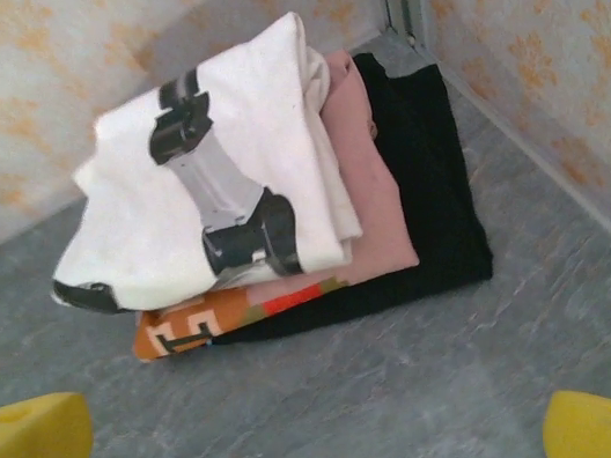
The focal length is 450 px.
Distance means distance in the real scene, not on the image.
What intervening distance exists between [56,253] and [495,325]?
41.5cm

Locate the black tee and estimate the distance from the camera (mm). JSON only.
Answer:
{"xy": [433, 190], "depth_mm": 338}

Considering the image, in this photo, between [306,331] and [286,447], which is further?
[306,331]

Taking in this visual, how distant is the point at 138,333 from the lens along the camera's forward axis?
0.32 m

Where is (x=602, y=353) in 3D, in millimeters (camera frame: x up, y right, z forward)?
(-77, 183, 269)

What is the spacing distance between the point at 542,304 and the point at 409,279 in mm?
89

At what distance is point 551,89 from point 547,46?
0.04 meters

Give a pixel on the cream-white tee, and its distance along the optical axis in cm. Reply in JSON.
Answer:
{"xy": [277, 143], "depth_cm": 30.6}

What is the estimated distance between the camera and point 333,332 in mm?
328

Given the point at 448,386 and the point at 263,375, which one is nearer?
the point at 448,386

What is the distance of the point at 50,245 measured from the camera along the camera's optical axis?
46.9 centimetres

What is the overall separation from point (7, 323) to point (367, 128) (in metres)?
0.38

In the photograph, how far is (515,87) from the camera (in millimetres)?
404

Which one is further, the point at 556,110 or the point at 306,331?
the point at 556,110

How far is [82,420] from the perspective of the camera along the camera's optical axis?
0.09 meters

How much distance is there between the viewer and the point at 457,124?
15.50 inches

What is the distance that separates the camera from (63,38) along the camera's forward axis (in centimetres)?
42.4

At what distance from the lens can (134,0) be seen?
42.5 cm

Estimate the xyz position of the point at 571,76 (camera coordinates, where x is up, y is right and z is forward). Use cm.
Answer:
(11.3, 19.7, 33.3)

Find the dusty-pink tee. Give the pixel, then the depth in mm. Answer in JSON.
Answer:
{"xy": [378, 196], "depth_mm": 296}
